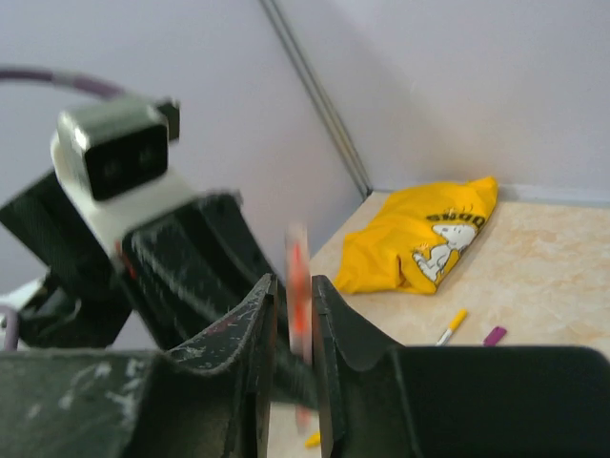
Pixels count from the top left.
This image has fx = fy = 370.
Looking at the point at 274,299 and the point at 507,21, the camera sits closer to the point at 274,299.
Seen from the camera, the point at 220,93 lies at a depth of 0.807 meters.
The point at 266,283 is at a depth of 0.136 meters.
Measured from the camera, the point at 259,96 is 0.859 meters away.
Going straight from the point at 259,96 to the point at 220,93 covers 0.095 meters.
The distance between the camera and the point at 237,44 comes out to 0.816 meters.
